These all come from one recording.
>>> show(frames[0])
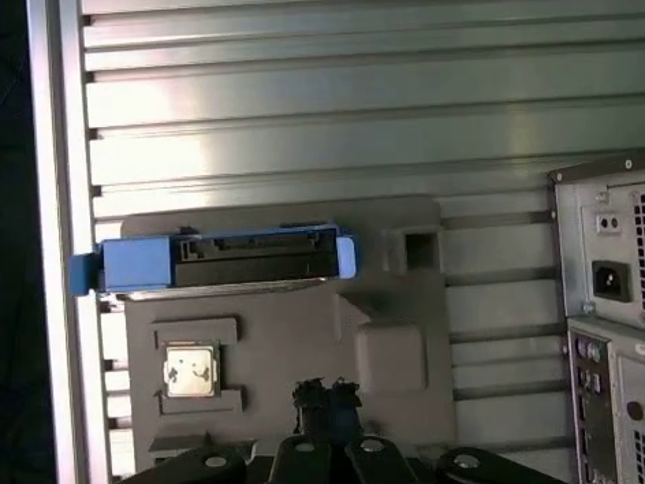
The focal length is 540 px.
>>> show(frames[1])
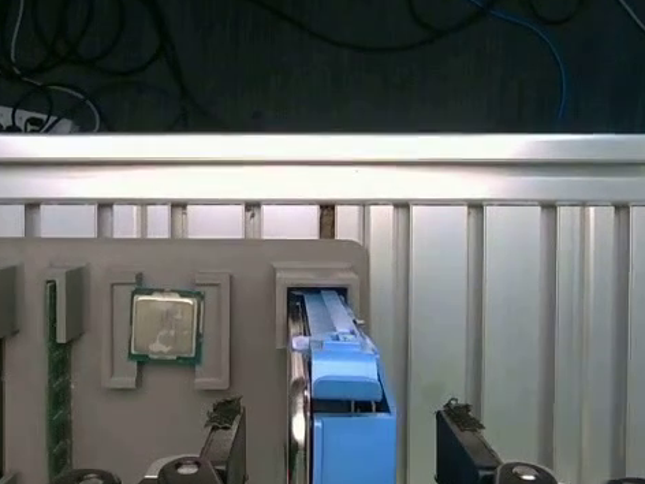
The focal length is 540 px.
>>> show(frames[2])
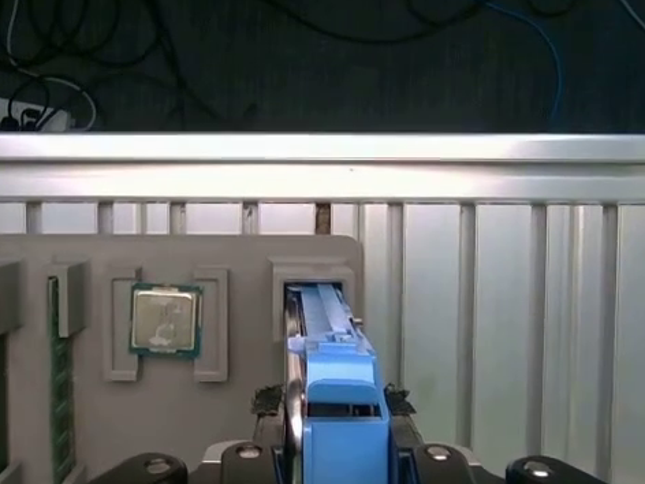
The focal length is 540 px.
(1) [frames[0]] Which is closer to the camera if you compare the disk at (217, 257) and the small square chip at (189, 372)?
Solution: the disk
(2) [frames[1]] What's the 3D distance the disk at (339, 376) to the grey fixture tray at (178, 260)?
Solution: about 163 millimetres
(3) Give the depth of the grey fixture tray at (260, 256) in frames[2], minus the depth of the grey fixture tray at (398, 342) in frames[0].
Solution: 61 millimetres
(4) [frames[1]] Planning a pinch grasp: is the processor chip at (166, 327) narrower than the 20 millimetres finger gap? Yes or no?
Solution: no
